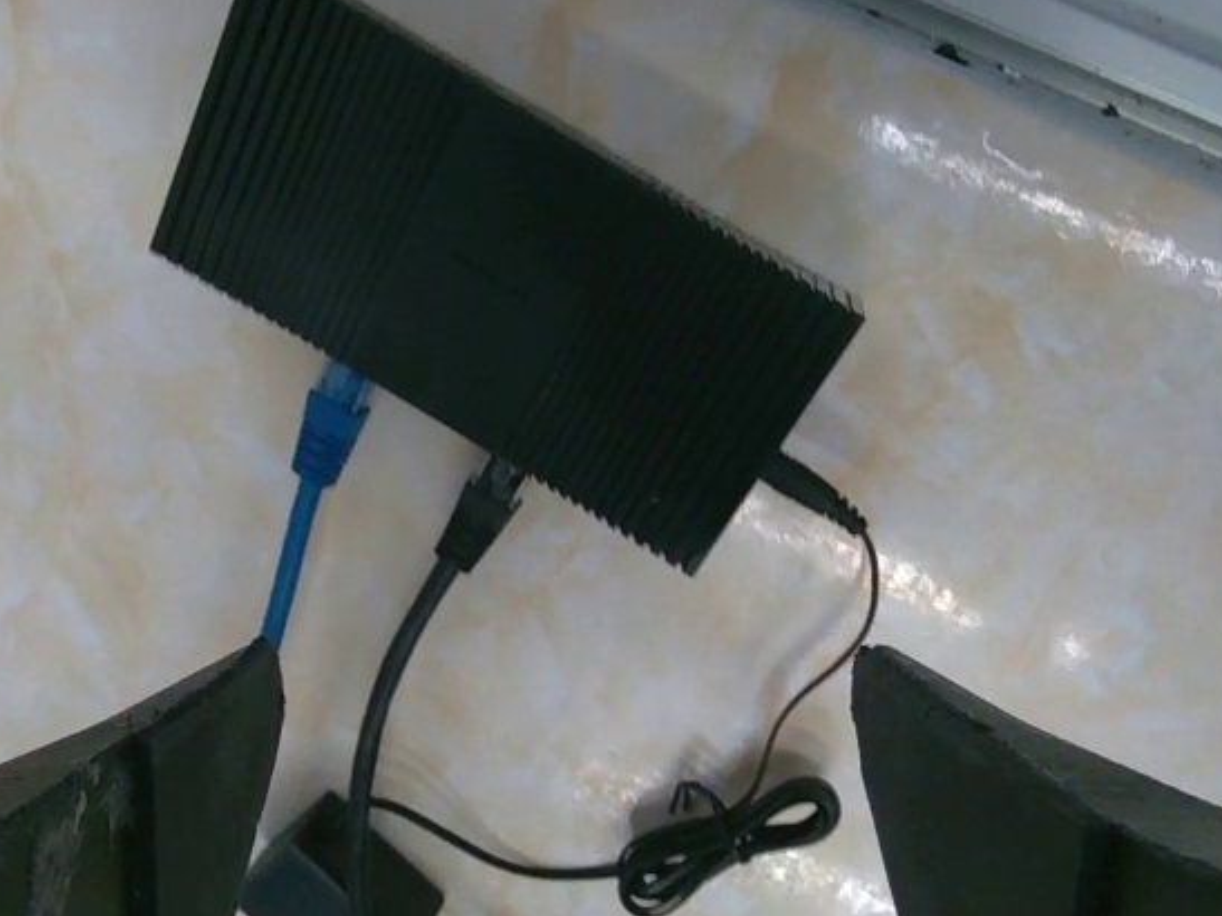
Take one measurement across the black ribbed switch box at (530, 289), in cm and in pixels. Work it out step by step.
Physical size ≈ 13.8 cm
Endpoints: (204, 92), (781, 441)
Apparent size = √((781 − 204)² + (441 − 92)²) = 674 px
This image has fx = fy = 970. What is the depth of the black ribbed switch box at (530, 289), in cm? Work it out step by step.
Distance = focal length × physical size / apparent size = 970 × 13.8 / 674 = 19.9 cm
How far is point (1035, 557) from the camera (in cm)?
22.2
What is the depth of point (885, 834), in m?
0.133
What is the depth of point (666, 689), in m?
0.251
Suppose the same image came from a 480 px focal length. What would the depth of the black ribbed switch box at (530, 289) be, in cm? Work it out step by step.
Distance = focal length × physical size / apparent size = 480 × 13.8 / 674 = 9.8 cm
